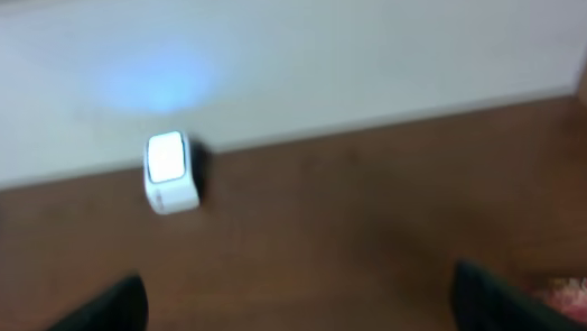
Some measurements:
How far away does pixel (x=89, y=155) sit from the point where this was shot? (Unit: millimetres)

approximately 761 millimetres

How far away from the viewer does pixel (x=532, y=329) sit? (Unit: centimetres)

approximately 6.4 centimetres

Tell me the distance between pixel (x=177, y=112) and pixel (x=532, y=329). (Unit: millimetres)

approximately 702 millimetres

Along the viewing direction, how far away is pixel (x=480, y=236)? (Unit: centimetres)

approximately 54.2 centimetres

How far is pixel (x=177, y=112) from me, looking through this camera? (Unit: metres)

approximately 0.700 metres

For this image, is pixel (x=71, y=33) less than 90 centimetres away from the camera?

yep

